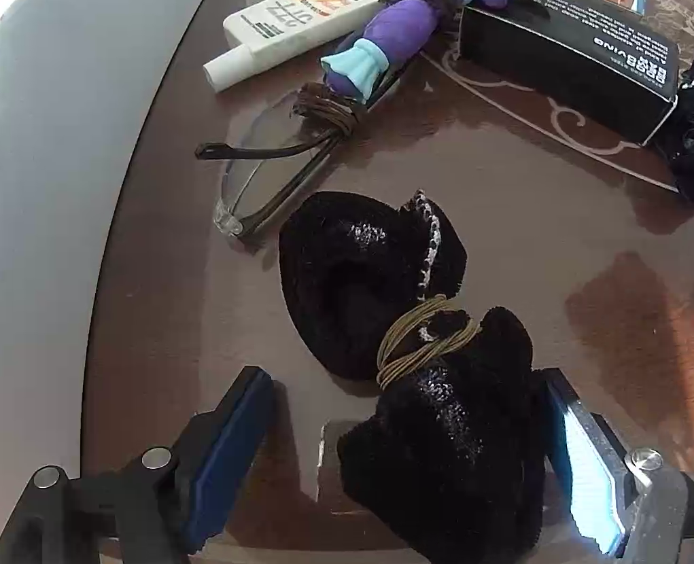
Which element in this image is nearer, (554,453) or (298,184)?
(554,453)

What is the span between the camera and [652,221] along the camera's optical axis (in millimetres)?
136

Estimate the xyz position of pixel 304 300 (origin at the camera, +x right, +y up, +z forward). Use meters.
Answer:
(-0.011, -0.005, 0.112)

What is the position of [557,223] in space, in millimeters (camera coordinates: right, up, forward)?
(78, 21, 140)

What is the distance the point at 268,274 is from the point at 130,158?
99 mm

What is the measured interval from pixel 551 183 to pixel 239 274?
0.407 ft

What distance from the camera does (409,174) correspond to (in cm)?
15.5

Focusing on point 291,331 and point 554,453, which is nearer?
point 554,453

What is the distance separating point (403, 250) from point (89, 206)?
0.428 feet

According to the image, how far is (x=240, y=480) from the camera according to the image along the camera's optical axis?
0.094m

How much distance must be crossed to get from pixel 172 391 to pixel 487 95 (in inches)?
6.95

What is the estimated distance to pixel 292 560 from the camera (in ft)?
0.354

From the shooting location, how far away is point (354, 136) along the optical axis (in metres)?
0.165

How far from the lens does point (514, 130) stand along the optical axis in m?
0.159

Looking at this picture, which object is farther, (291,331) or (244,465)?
(291,331)

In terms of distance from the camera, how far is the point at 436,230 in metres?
0.104

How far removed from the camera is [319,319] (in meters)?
0.111

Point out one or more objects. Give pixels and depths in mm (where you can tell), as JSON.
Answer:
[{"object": "white tube", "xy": [299, 23], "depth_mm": 180}, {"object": "brown band", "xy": [410, 361]}, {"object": "grey board", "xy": [34, 119]}, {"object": "dark glass table", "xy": [645, 283]}]
